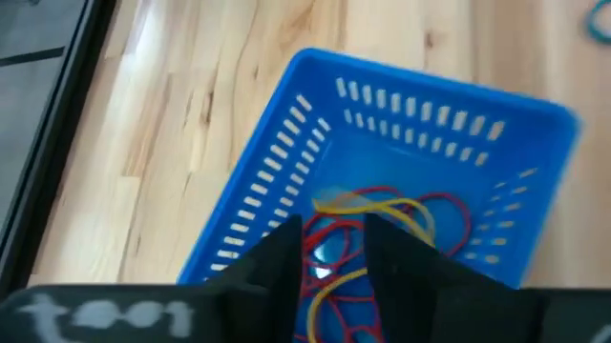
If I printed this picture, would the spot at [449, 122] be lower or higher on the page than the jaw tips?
higher
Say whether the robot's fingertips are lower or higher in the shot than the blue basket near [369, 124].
lower
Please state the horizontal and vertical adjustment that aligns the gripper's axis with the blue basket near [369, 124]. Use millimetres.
24 right, then 24 up
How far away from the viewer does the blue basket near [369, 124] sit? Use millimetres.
168
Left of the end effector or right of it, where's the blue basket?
right
